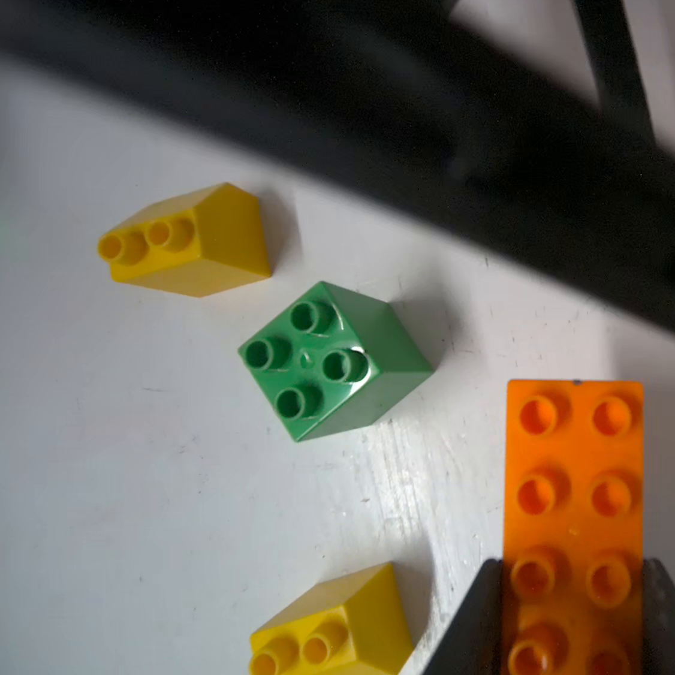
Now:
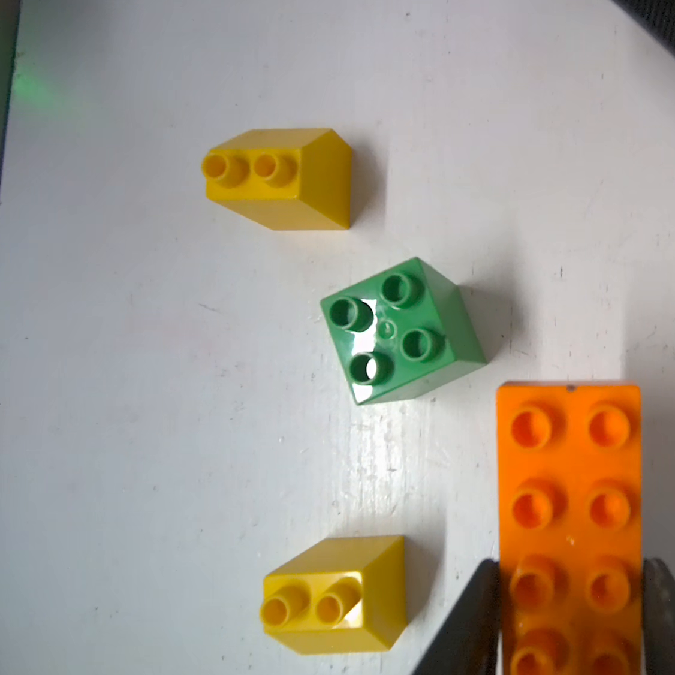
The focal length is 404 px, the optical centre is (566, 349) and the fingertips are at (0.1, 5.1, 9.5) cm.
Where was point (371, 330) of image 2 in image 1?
[292, 364]
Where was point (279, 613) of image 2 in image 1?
[269, 667]
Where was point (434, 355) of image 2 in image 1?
[358, 372]
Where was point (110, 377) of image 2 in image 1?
[72, 482]
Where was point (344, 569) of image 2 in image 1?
[329, 608]
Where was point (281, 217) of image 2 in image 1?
[198, 282]
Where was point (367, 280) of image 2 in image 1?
[278, 317]
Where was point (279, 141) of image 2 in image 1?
[174, 207]
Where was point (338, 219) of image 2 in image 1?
[256, 268]
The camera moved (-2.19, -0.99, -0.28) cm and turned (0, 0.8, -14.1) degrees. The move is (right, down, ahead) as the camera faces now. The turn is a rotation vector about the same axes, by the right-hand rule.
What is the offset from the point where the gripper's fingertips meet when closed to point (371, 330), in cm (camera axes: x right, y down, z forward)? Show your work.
Same point in image 1: (292, 364)
Lens distortion: small
Corrected for the turn = (292, 364) rotated by (0, -0.8, 14.1) degrees = (288, 296)
Disparity in x = 288 − 371 = -83 px
Pixels from centre = 288 − 566 = -278 px
Depth = (focal length × move right − pixels from centre × move ahead) / disparity = (404 × (-2.19) − (-278) × (-0.28)) / (-83) = (-884.76 − 77.84) / (-83) = -962.6 / (-83) = 11.6 cm
Right of the camera = (x − centre x) × depth / focal length = (371 − 566) × 11.6 / 404 = -5.6 cm
Down from the camera = (y − centre y) × depth / focal length = (330 − 349) × 11.6 / 404 = -0.5 cm
Offset = (right, down, depth) − fingertips = (-5.6, -0.5, 11.6) − (0.1, 5.1, 9.5) = (-5.7, -5.6, 2.1) cm
Between the fingers? no
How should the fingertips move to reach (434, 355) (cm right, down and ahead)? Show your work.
Same point in image 1: (358, 372)
Lens distortion: small
Corrected for the turn = (358, 372) rotated by (0, -0.8, 14.1) degrees = (352, 320)
Disparity in x = 352 − 434 = -82 px
Pixels from centre = 352 − 566 = -214 px
Depth = (focal length × move right − pixels from centre × move ahead) / disparity = (404 × (-2.19) − (-214) × (-0.28)) / (-82) = (-884.76 − 59.92) / (-82) = -944.68 / (-82) = 11.5 cm
Right of the camera = (x − centre x) × depth / focal length = (434 − 566) × 11.5 / 404 = -3.8 cm
Down from the camera = (y − centre y) × depth / focal length = (355 − 349) × 11.5 / 404 = 0.2 cm
Offset = (right, down, depth) − fingertips = (-3.8, 0.2, 11.5) − (0.1, 5.1, 9.5) = (-3.9, -4.9, 2.0) cm
Between the fingers? no
